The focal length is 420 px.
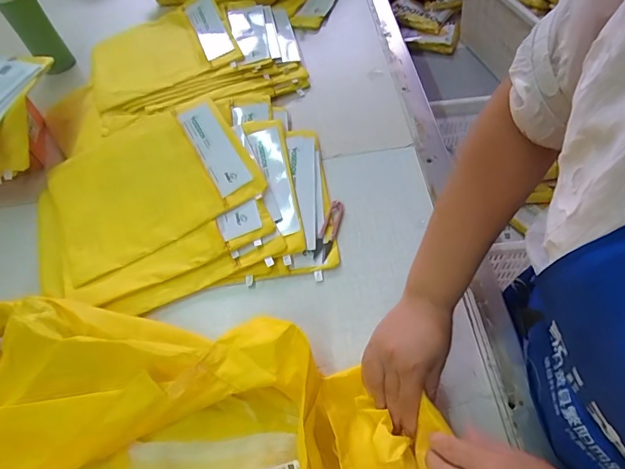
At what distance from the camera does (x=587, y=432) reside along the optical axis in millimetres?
334

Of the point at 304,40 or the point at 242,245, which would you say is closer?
the point at 242,245

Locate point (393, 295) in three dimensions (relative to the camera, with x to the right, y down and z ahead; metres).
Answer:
(0.106, 0.080, 0.541)

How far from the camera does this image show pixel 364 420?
17.87 inches

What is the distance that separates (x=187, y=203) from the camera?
64.4cm

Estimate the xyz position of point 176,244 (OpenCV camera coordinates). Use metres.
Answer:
(-0.197, 0.014, 0.617)

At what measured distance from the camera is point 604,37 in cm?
23.0

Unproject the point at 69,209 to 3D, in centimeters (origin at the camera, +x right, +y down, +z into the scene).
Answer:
(-37.4, -3.8, 66.3)

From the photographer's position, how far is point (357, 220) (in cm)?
60.9

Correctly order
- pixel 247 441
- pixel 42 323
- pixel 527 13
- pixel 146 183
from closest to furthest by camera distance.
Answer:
pixel 247 441
pixel 42 323
pixel 146 183
pixel 527 13

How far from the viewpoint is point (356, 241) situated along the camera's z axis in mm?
591

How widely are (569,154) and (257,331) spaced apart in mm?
362

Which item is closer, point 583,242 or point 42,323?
point 583,242

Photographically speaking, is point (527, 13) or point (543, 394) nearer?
point (543, 394)

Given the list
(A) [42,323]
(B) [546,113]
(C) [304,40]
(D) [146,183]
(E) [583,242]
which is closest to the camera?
(E) [583,242]

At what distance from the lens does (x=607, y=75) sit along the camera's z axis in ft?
0.74

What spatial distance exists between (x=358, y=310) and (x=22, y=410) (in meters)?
0.40

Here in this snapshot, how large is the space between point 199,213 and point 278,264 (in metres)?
0.15

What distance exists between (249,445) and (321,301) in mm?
189

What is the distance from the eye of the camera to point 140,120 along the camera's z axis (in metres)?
0.76

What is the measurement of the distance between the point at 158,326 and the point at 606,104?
1.645 ft

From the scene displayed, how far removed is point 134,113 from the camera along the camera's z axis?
2.588ft

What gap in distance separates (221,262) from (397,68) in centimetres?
53.7
